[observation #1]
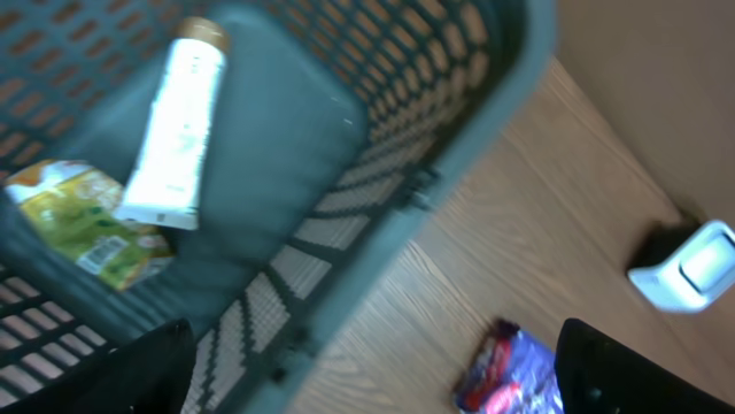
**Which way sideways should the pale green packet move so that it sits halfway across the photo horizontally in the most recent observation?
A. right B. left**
A

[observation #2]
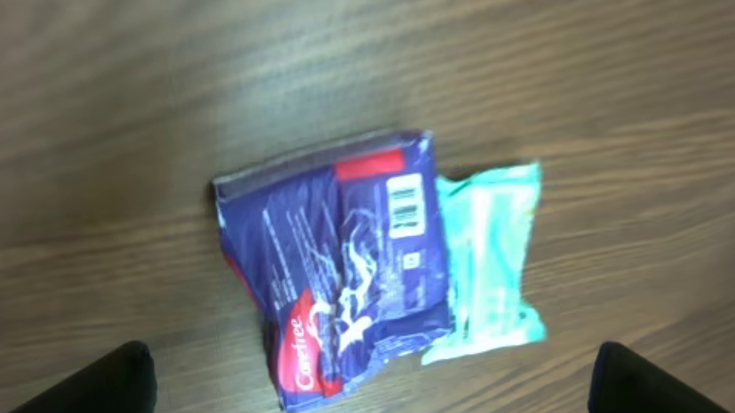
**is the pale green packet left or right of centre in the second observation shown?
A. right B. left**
A

